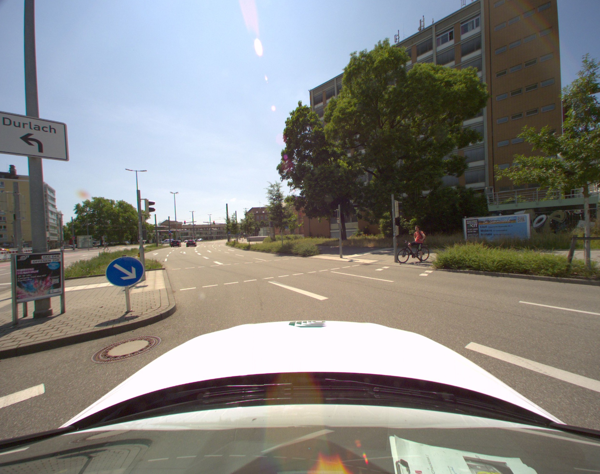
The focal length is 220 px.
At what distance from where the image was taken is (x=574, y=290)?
18.2 ft

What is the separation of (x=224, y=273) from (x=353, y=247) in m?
14.0

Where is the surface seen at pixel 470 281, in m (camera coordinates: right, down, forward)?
(5.12, 1.39, 6.91)

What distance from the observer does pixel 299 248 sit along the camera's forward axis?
18.5 meters

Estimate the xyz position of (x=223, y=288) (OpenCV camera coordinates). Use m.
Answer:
(-2.53, 1.63, 7.01)

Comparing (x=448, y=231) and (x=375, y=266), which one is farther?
(x=448, y=231)

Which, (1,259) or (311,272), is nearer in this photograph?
(311,272)

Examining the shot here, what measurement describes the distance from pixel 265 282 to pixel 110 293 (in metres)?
4.65

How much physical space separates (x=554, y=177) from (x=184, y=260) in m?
20.7

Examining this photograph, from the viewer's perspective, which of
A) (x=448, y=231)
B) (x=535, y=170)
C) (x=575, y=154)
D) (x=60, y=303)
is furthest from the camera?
(x=448, y=231)

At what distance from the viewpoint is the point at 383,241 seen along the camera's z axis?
2080cm

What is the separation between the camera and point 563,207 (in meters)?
13.6

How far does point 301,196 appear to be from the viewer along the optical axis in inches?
1112

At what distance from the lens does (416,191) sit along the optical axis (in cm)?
1920

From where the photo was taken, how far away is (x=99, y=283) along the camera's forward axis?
27.7 ft

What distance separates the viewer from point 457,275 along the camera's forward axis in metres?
7.88

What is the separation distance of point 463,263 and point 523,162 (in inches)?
160

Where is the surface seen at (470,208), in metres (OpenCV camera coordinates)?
(17.01, -2.73, 22.99)

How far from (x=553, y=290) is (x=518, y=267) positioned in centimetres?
196

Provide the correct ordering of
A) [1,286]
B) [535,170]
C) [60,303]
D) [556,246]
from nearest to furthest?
1. [60,303]
2. [535,170]
3. [1,286]
4. [556,246]

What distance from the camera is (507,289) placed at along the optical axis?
5.78 m

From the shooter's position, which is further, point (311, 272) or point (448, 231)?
point (448, 231)

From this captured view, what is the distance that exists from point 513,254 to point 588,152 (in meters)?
3.41
